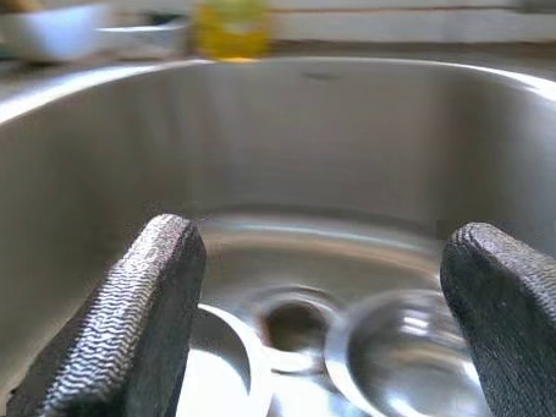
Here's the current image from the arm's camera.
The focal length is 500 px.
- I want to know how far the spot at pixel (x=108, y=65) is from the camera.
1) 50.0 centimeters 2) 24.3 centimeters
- 1)
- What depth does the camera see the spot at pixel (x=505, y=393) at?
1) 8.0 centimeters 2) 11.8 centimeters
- 1)
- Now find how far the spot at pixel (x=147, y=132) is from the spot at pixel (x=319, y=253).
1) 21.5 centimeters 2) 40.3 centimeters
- 1)
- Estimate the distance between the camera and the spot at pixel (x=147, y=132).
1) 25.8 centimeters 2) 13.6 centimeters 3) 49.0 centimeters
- 3)
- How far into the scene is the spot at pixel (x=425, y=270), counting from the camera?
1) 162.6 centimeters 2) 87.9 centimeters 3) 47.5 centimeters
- 3)
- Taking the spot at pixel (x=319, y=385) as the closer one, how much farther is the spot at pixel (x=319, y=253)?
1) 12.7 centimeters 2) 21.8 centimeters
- 1)
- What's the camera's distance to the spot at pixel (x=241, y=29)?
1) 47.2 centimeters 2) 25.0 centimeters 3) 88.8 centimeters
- 1)
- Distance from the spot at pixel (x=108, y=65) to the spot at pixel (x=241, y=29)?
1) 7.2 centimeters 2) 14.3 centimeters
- 2)
